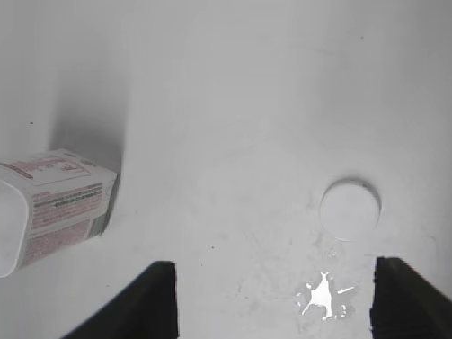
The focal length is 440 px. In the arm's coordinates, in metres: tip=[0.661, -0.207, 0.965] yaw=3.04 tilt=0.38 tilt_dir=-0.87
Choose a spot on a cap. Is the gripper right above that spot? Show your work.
Cap: at (350, 211)
Spot straight below the gripper: (345, 194)
Error right in the image ~ 0.004 m
Error up in the image ~ -0.012 m
Image right, in the arm's axes = (cos(yaw), sin(yaw)) = (cos(3.04), sin(3.04)) = (-0.995, 0.101)
Image up, in the arm's axes = (-sin(yaw), cos(yaw)) = (-0.101, -0.995)
Move = error right * image right + error up * image up = 0.004 * (-0.995, 0.101) + (-0.012) * (-0.101, -0.995) = (-0.003, 0.012) m
Target = tip + move = (0.661, -0.207) + (-0.003, 0.012) = (0.658, -0.195) m
Distance to move = sqrt((-0.003)**2 + 0.012**2) = 0.012 m
Lined up (within 0.02 m)? 0.012 < 0.02, so yes
